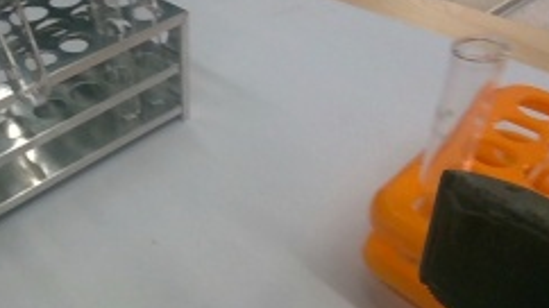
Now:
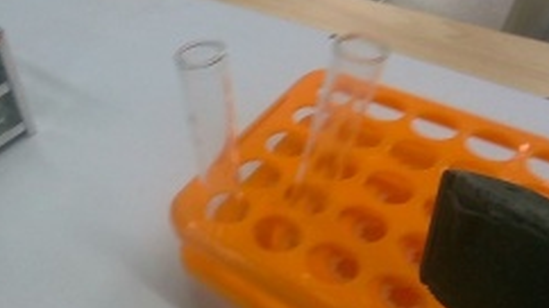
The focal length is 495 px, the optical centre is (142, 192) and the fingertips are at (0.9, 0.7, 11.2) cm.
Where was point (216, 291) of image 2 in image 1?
[394, 286]
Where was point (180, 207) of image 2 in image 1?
[386, 197]
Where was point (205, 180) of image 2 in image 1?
[423, 174]
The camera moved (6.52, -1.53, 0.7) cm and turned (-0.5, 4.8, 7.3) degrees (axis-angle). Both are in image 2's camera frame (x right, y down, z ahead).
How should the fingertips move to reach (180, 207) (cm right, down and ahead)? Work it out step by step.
In image 1: (386, 197)
Lens distortion: small
Without the rotation = (386, 197) rotated by (0.5, -4.8, -7.3) degrees = (335, 165)
Disparity in x = 335 - 180 = 155 px
Pixels from centre = 335 - 142 = 193 px
Depth = (focal length · move right - pixels from centre · move ahead) / disparity = (495 · 6.52 - 193 · 0.7) / 155 = (3227.4 - 135.1) / 155 = 3092.3 / 155 = 20.0 cm
Right of the camera = (x - centre x) · depth / focal length = (180 - 142) · 20.0 / 495 = 1.5 cm
Down from the camera = (y - centre y) · depth / focal length = (207 - 192) · 20.0 / 495 = 0.6 cm
Offset = (right, down, depth) - fingertips = (1.5, 0.6, 20.0) - (0.9, 0.7, 11.2) = (0.6, -0.1, 8.8) cm
Between the fingers? no
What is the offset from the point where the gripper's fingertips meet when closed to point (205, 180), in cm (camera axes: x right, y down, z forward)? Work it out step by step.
In image 1: (423, 174)
Lens distortion: small
Without the rotation = (423, 174) rotated by (0.5, -4.8, -7.3) degrees = (366, 139)
Disparity in x = 366 - 205 = 161 px
Pixels from centre = 366 - 142 = 224 px
Depth = (focal length · move right - pixels from centre · move ahead) / disparity = (495 · 6.52 - 224 · 0.7) / 161 = (3227.4 - 156.8) / 161 = 3070.6 / 161 = 19.1 cm
Right of the camera = (x - centre x) · depth / focal length = (205 - 142) · 19.1 / 495 = 2.4 cm
Down from the camera = (y - centre y) · depth / focal length = (180 - 192) · 19.1 / 495 = -0.5 cm
Offset = (right, down, depth) - fingertips = (2.4, -0.5, 19.1) - (0.9, 0.7, 11.2) = (1.5, -1.2, 7.9) cm
Between the fingers? no
